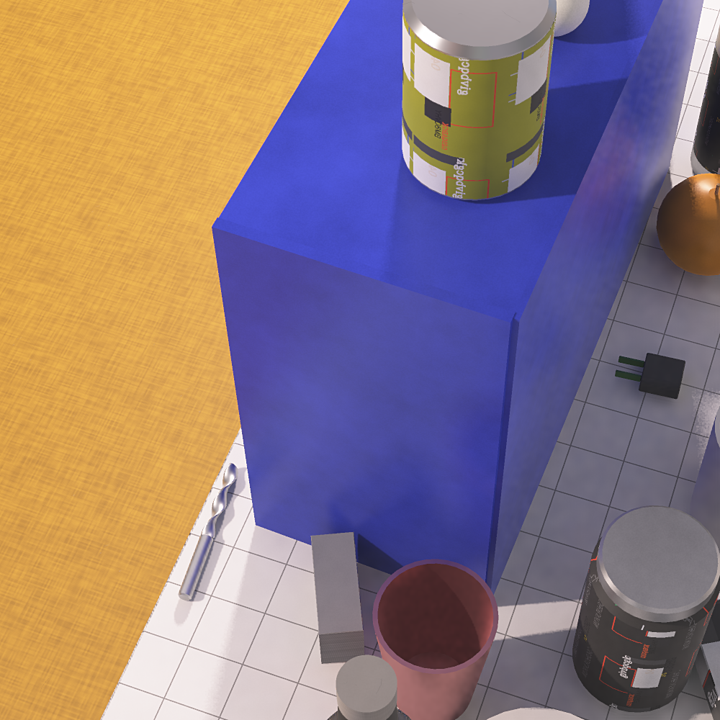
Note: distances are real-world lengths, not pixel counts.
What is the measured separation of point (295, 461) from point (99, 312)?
1.121 metres

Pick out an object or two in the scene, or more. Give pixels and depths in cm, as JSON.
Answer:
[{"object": "block", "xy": [338, 597], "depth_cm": 102.2}, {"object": "can", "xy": [475, 93], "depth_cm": 77.9}]

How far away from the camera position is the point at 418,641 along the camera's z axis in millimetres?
1031

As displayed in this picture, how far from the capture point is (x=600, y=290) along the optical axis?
1099 mm

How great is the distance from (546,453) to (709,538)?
7.47 inches

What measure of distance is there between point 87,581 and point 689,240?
0.948 metres

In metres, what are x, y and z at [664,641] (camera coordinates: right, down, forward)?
(0.175, 0.162, 0.930)

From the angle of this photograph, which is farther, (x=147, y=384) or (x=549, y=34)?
(x=147, y=384)

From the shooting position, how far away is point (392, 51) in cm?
91.2

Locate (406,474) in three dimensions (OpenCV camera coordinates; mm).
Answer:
(28, 68, 965)

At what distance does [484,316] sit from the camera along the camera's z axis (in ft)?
2.650

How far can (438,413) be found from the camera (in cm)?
89.7

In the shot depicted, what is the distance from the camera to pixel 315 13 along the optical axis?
238.8 centimetres

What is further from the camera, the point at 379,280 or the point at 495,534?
the point at 495,534

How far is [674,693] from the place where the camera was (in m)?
1.008

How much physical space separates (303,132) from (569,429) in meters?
0.362

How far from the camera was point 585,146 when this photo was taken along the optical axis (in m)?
0.869
